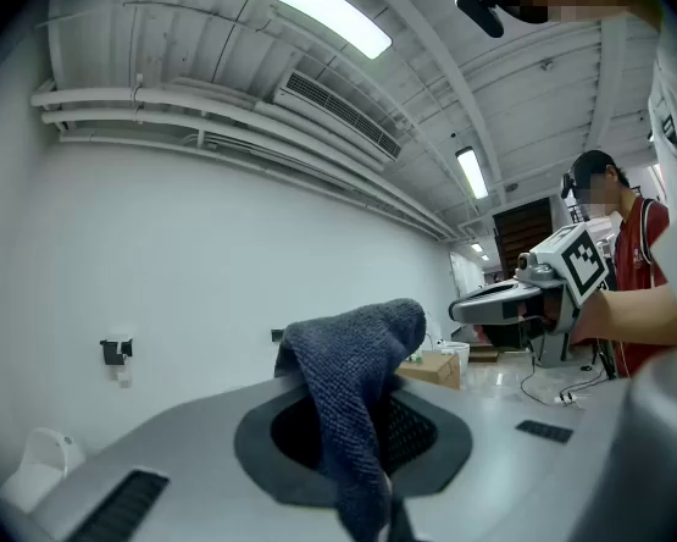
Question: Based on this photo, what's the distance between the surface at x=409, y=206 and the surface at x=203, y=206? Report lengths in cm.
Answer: 259.7 centimetres

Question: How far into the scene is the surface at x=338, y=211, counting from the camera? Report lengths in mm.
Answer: 2159 millimetres

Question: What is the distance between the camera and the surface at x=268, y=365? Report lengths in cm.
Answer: 123.2 centimetres

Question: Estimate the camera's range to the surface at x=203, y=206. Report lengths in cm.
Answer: 120.3 centimetres

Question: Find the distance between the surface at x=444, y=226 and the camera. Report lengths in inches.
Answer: 132.2 inches

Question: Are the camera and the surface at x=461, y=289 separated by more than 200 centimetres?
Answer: yes

